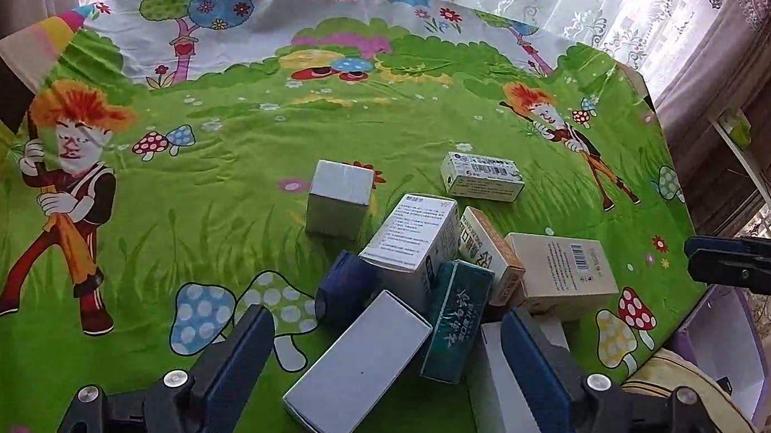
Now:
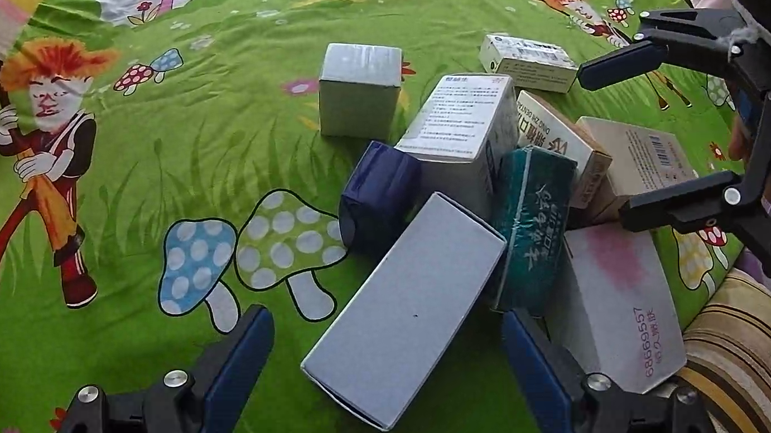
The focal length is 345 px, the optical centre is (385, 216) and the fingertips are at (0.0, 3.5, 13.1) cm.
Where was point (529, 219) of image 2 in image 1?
[450, 313]
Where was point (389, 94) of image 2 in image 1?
[361, 208]
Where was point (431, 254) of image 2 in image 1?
[378, 331]
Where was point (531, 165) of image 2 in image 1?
[456, 275]
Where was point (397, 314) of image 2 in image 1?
[349, 369]
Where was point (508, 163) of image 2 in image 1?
[443, 270]
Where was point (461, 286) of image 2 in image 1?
[397, 355]
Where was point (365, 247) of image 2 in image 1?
[331, 323]
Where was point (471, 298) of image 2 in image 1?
[403, 363]
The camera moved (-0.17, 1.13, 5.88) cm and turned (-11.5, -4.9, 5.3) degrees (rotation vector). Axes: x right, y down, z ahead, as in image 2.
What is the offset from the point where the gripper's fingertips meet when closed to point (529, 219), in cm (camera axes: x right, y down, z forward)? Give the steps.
Match in image 1: (450, 313)
Lens distortion: too large to triangulate
Depth by eye ≈ 13.0 cm
Right of the camera ≈ 5.7 cm
Down from the camera ≈ 0.1 cm
Offset = (right, down, depth) - fingertips = (5.7, 0.1, 13.0) - (0.0, 3.5, 13.1) = (5.7, -3.4, -0.1) cm
Between the fingers? no
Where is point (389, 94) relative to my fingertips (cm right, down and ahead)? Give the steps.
Match in image 1: (361, 208)
Lens distortion: too large to triangulate
Depth by eye ≈ 16.2 cm
Right of the camera ≈ 0.2 cm
Down from the camera ≈ -6.0 cm
Offset = (right, down, depth) - fingertips = (0.2, -6.0, 16.2) - (0.0, 3.5, 13.1) = (0.2, -9.5, 3.1) cm
Between the fingers? no
